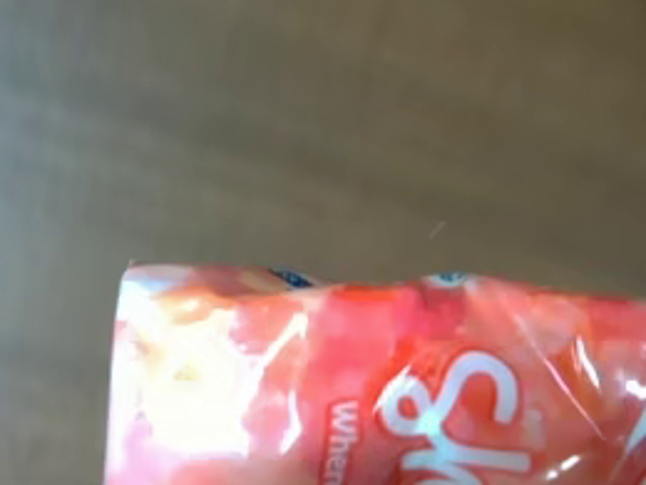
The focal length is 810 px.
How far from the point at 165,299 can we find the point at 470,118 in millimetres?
265

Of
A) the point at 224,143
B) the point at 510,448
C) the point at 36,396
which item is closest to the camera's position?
the point at 510,448

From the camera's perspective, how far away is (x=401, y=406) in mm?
71

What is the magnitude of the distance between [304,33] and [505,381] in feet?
0.882

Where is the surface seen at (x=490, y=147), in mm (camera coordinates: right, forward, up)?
(69, 322, 38)

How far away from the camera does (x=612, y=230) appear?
12.69 inches

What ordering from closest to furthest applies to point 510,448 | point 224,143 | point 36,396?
point 510,448, point 36,396, point 224,143

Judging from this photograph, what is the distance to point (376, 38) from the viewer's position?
0.324 metres

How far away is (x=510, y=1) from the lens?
336 mm

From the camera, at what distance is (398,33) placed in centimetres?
32.6

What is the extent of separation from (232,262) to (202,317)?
229 mm

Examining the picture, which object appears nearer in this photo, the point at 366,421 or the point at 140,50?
the point at 366,421

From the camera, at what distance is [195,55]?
31.4 centimetres

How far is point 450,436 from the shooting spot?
0.070 m

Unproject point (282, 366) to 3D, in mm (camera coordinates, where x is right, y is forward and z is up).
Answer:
(-3, 72, -11)

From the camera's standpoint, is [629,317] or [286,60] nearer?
[629,317]

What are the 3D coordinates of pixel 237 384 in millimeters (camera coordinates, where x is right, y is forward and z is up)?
(-7, 72, -12)

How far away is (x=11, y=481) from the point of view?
280mm

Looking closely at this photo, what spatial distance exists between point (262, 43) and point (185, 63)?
0.098 feet

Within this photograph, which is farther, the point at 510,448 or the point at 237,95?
the point at 237,95

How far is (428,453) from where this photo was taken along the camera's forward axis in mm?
71
